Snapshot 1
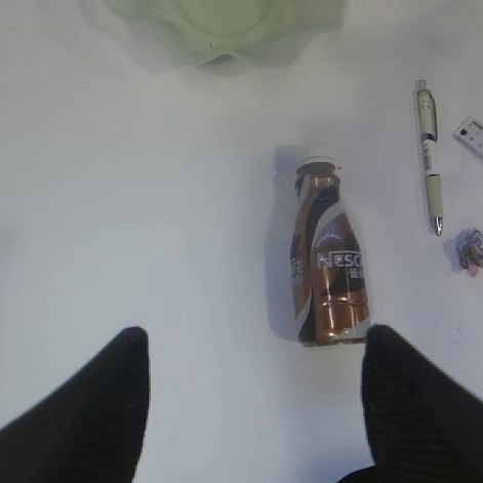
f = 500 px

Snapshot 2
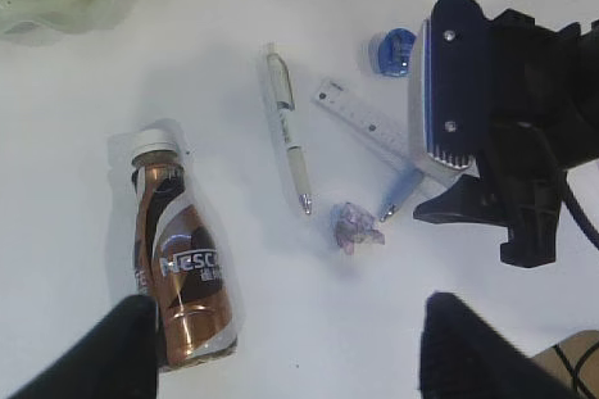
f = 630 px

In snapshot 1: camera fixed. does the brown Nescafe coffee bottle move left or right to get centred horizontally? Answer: Left
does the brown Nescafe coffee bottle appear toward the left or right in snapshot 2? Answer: Left
